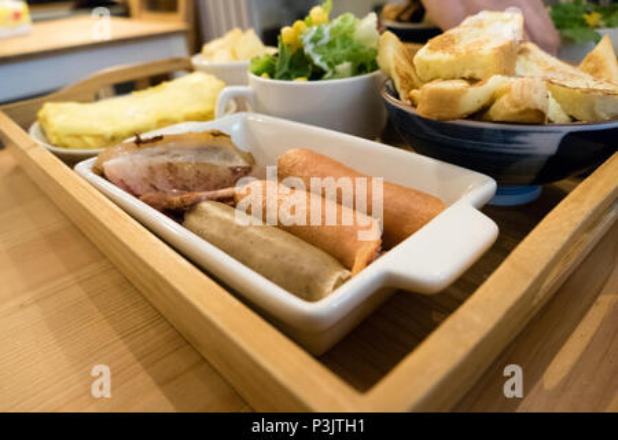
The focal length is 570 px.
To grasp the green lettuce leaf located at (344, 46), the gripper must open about 1.8 in.
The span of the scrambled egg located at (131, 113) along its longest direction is 4.8 in.
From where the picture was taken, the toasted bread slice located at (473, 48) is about 11.4 in away.
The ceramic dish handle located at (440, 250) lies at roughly 8.6 in from the camera.
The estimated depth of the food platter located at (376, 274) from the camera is 8.4 in.
